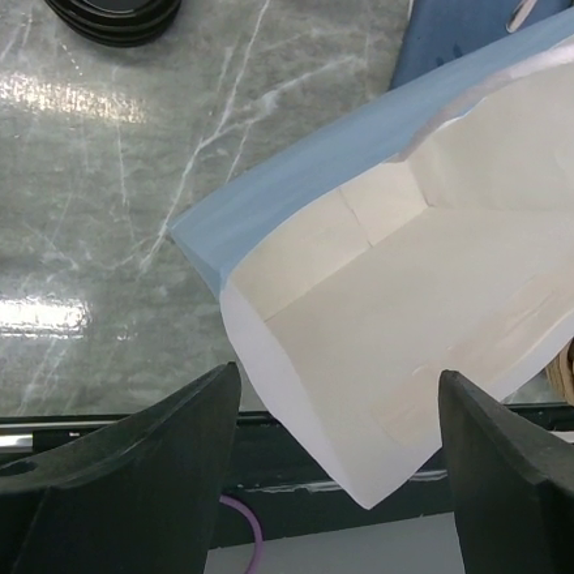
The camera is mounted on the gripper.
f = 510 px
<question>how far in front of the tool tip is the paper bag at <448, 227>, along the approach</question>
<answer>230 mm</answer>
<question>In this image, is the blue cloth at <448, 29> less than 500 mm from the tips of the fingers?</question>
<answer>yes</answer>
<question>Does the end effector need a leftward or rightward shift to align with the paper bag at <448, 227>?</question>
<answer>right</answer>
